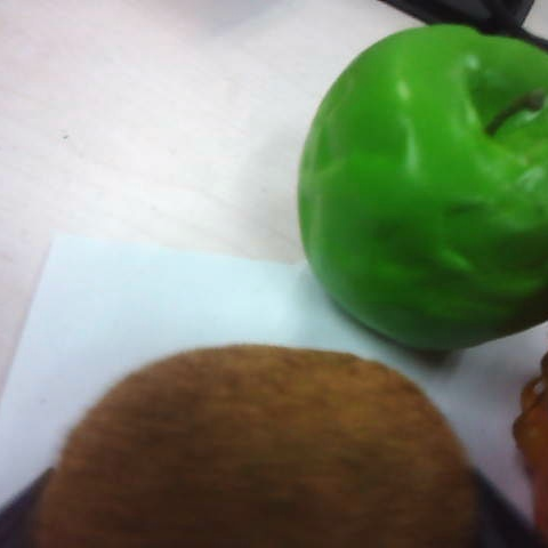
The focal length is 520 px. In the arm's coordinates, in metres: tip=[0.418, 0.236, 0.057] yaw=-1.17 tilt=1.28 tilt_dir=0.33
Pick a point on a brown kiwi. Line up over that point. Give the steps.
Brown kiwi: pixel (254, 451)
Spot straight below the gripper: (263, 474)
Error right in the picture ≈ -0.005 m
Error up in the picture ≈ -0.004 m
Picture right, in the arm's axes = (cos(yaw), sin(yaw)) = (cos(-1.17), sin(-1.17)) = (0.390, -0.921)
Picture up, in the arm's axes = (-sin(yaw), cos(yaw)) = (0.921, 0.390)
Move = error right × picture right + error up × picture up = -0.005 × (0.390, -0.921) + (-0.004) × (0.921, 0.390) = (-0.006, 0.003) m
Target = tip + move = (0.418, 0.236) + (-0.006, 0.003) = (0.412, 0.239) m
Length of the move = √((-0.006)² + 0.003²) = 0.007 m
Lined up to begin with (within 0.02 m)? 0.007 < 0.02, so yes
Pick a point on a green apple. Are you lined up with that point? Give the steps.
Green apple: pixel (460, 183)
Spot straight below the gripper: (263, 474)
Error right in the picture ≈ 0.027 m
Error up in the picture ≈ 0.044 m
Picture right, in the arm's axes = (cos(yaw), sin(yaw)) = (cos(-1.17), sin(-1.17)) = (0.390, -0.921)
Picture up, in the arm's axes = (-sin(yaw), cos(yaw)) = (0.921, 0.390)
Move = error right × picture right + error up × picture up = 0.027 × (0.390, -0.921) + 0.044 × (0.921, 0.390) = (0.051, -0.008) m
Target = tip + move = (0.418, 0.236) + (0.051, -0.008) = (0.469, 0.228) m
Length of the move = √(0.051² + (-0.008)²) = 0.052 m
Lined up (within 0.02 m)? 0.052 ≥ 0.02, so no
